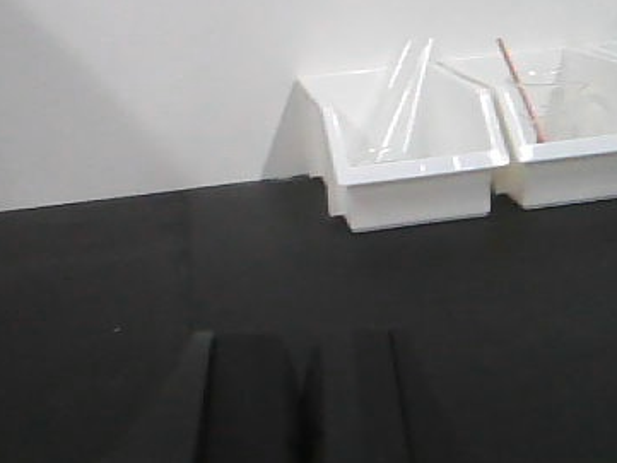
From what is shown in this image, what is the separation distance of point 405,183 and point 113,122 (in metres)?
0.340

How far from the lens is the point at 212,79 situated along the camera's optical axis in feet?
2.920

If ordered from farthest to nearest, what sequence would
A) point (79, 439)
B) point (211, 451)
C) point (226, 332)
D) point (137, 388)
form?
1. point (226, 332)
2. point (137, 388)
3. point (79, 439)
4. point (211, 451)

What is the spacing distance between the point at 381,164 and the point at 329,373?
618 mm

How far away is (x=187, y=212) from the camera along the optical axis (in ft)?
2.770

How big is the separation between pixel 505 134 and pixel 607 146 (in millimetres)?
87

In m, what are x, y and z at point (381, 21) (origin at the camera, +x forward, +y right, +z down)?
(0.896, 0.079, -0.227)

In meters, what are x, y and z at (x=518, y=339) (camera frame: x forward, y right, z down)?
(0.547, 0.134, 0.068)

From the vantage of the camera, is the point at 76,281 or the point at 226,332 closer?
the point at 226,332

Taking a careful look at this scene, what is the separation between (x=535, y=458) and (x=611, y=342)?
134 mm

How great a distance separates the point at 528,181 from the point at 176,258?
0.318 m

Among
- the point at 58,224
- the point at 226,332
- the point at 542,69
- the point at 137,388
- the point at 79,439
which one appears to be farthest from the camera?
the point at 542,69

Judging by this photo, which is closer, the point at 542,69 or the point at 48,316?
the point at 48,316

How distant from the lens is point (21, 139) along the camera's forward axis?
88.2cm

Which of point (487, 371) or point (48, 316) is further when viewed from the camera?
point (48, 316)

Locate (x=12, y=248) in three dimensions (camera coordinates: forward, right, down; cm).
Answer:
(79.3, -27.7, 1.6)

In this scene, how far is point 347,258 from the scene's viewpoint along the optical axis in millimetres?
697

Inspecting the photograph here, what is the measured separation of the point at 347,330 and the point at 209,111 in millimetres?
399

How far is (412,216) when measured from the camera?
750 millimetres

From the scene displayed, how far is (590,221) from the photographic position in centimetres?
72.9

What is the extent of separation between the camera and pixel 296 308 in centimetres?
62.2

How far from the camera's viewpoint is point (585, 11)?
36.46 inches

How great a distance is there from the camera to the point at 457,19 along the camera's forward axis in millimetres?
907
